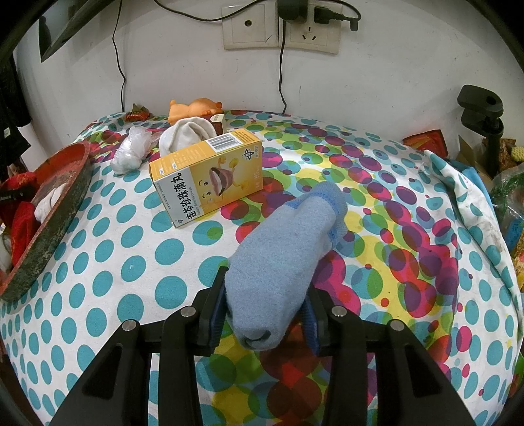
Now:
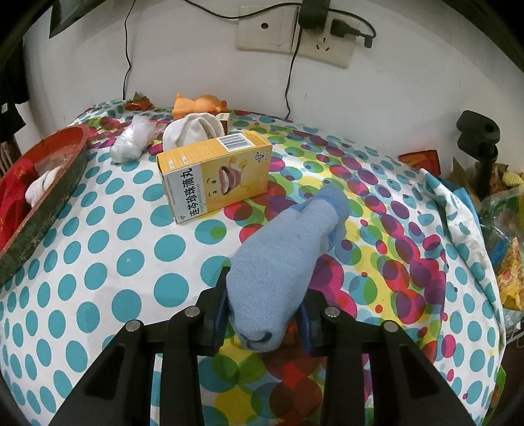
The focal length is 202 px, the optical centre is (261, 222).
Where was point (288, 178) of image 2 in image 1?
[286, 173]
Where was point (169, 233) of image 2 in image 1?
[168, 238]
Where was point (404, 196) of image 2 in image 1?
[411, 180]
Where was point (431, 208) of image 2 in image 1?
[439, 191]
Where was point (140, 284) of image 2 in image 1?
[142, 288]
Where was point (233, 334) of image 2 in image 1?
[231, 333]
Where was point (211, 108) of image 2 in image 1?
[205, 111]
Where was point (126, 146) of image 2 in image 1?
[125, 158]
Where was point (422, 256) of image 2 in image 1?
[433, 243]
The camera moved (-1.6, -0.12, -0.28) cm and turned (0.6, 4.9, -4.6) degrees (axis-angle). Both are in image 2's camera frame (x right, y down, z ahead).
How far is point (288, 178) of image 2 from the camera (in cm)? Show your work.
Match in image 1: (286, 173)
Lens distortion: small
Without the rotation = (286, 173) rotated by (-0.6, -4.9, 4.6) degrees = (272, 177)
Shift in x = 272 - 288 = -16 px
Pixels from centre = 272 - 261 = 11 px
Depth = (focal length · move right - pixels from centre · move ahead) / shift = (202 · (-1.6) - 11 · (-0.28)) / (-16) = (-323.2 - (-3.08)) / (-16) = -320.12 / (-16) = 20.0 cm
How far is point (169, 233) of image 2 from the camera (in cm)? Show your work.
Match in image 1: (168, 238)
Lens distortion: too large to triangulate
Depth by eye ≈ 14.6 cm
